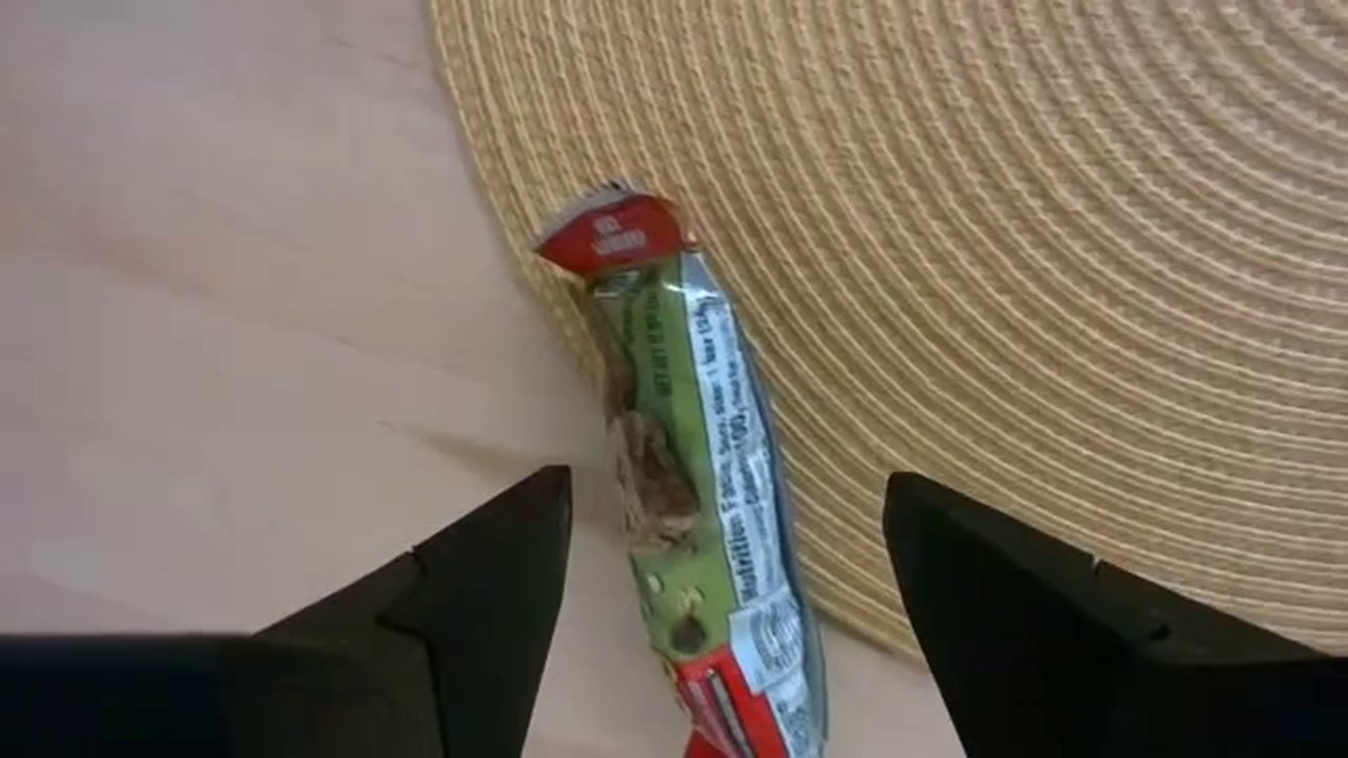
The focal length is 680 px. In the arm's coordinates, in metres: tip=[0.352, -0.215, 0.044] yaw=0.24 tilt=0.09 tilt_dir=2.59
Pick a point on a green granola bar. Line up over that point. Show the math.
Green granola bar: pixel (696, 506)
Where the gripper would land: (740, 473)
Offset right in the image: about -0.009 m
Offset up in the image: about -0.006 m
Image right, in the arm's axes = (cos(yaw), sin(yaw)) = (cos(0.24), sin(0.24)) = (0.971, 0.238)
Image up, in the arm's axes = (-sin(yaw), cos(yaw)) = (-0.238, 0.971)
Move = offset right * image right + offset up * image up = -0.009 * (0.971, 0.238) + (-0.006) * (-0.238, 0.971) = (-0.007, -0.008) m
New position = tip + move = (0.352, -0.215) + (-0.007, -0.008) = (0.345, -0.223) m
Distance to move = sqrt((-0.007)^2 + (-0.008)^2) = 0.011 m
Lined up before moving (within 0.02 m)? 0.011 < 0.02, so yes
